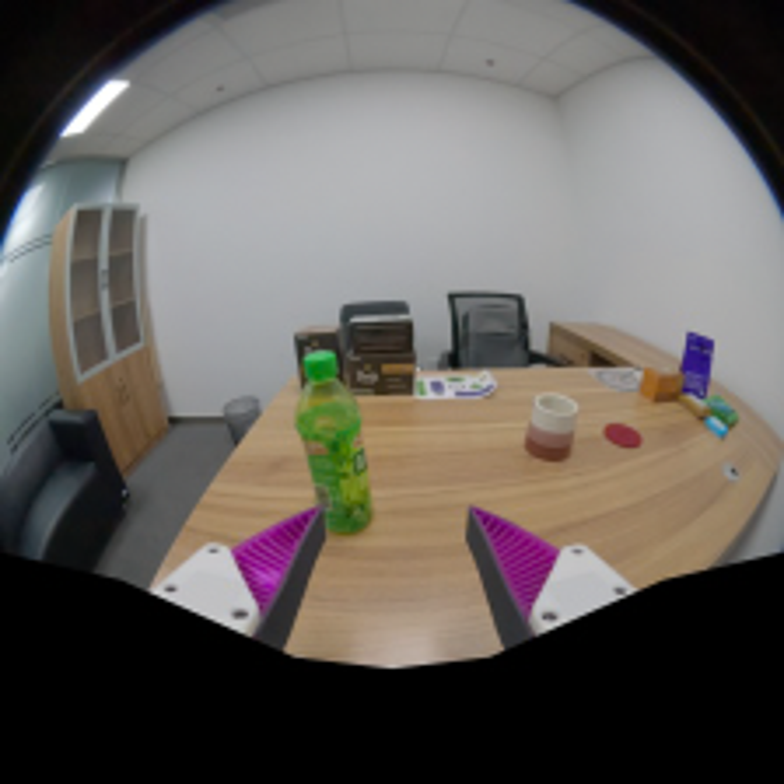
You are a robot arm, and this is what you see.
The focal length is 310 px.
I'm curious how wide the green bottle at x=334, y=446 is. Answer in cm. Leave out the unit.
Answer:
5.2
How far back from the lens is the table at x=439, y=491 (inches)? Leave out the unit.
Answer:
15.1
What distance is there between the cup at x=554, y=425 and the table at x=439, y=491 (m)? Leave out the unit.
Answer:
0.191
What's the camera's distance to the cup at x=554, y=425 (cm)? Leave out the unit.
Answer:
39.5
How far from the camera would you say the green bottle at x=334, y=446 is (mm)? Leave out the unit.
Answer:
266
